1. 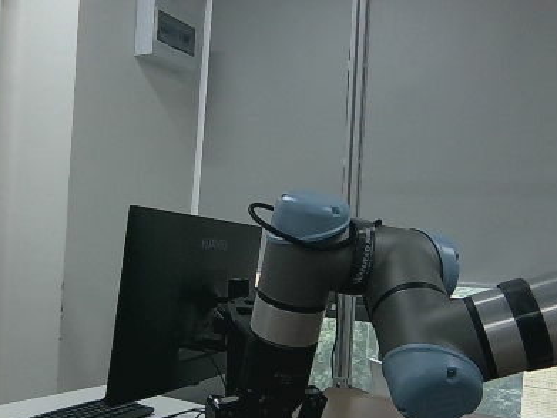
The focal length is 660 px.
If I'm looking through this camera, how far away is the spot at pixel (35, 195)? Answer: 2.42 m.
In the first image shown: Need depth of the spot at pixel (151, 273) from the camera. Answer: 1.08 m.
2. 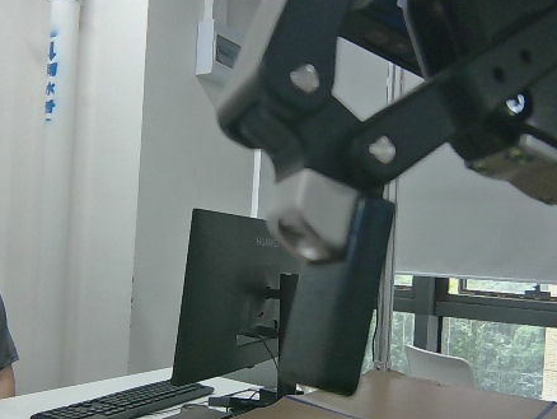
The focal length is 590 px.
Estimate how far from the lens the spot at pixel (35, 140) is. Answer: 2.62 m.
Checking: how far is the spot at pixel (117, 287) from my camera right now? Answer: 2.43 m.
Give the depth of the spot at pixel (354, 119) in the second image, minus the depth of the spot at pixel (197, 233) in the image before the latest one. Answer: -1.09 m.
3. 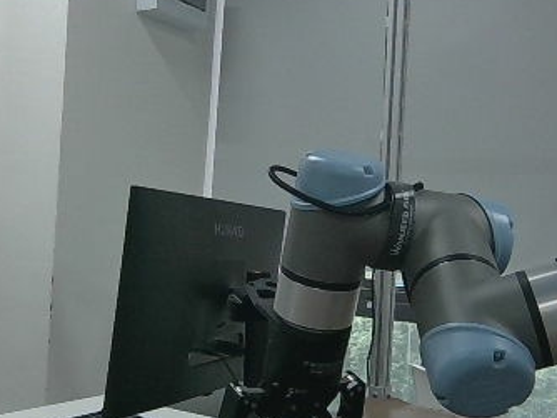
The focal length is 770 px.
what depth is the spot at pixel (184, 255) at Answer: 1.15 m.
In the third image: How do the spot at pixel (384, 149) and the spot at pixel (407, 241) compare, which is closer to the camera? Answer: The spot at pixel (407, 241).
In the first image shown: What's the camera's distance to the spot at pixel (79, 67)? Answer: 2.40 m.
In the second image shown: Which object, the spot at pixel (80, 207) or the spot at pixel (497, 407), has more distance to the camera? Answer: The spot at pixel (80, 207).
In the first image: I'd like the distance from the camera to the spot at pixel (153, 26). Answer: 2.65 m.
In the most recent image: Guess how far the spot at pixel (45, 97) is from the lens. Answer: 2.42 m.
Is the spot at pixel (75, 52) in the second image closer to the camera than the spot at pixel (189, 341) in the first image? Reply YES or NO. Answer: NO.
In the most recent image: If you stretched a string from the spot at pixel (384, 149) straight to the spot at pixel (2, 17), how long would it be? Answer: 1.60 m.
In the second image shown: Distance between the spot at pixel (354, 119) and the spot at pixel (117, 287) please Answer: 2.44 m.
